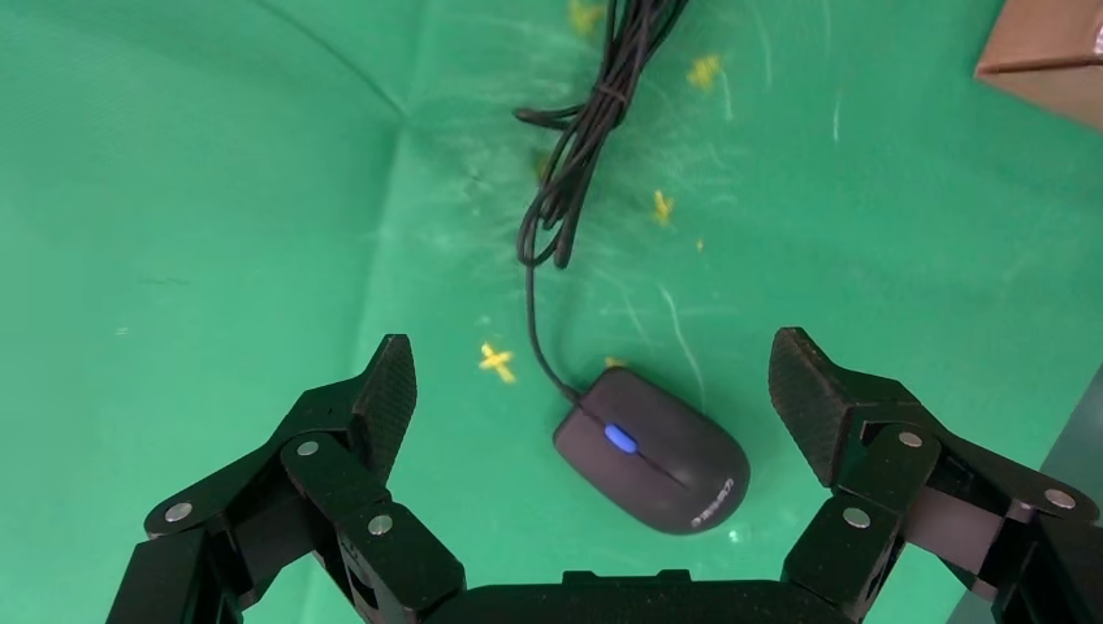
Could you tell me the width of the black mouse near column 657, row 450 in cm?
6.1
